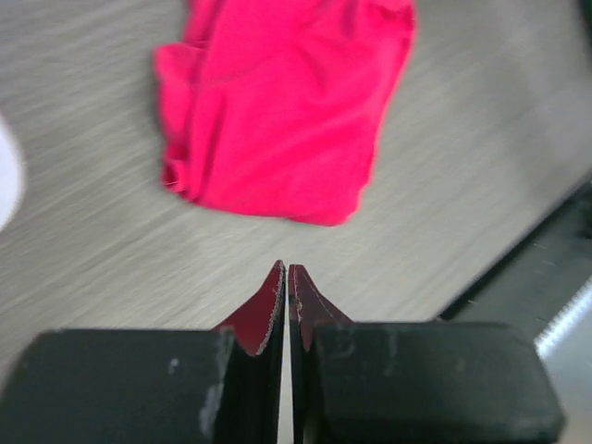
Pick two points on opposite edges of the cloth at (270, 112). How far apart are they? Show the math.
Real size ~ 17.7 cm
Edges: (159, 112), (384, 112)
Size in pixels = 384 - 159 = 225 px
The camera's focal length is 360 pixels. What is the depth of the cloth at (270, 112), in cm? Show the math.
Depth = focal length * real size / size in pixels = 360 * 17.7 / 225 = 28.3 cm
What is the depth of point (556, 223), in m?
0.455
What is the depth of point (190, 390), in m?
0.031
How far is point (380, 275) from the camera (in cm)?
35.6
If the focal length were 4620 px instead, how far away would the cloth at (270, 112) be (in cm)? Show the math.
Depth = focal length * real size / size in pixels = 4620 * 17.7 / 225 = 363.4 cm
